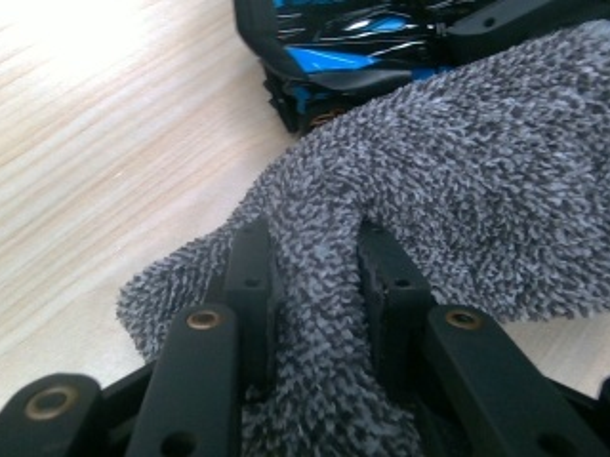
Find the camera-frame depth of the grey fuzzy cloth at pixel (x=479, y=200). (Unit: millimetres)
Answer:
Its depth is about 86 millimetres.
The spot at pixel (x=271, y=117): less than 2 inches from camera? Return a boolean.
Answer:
false
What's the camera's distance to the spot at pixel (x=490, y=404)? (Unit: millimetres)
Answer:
It's about 53 millimetres away.
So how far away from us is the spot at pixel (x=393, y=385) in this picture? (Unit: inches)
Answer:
Depth: 2.9 inches.
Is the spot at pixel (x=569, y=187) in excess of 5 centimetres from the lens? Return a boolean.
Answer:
true
